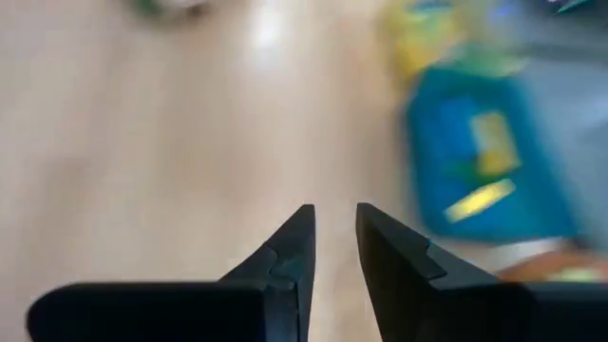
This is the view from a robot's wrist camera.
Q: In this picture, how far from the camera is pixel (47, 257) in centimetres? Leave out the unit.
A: 22
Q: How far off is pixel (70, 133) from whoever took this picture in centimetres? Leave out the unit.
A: 27
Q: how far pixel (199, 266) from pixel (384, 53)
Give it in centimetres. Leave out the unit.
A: 36
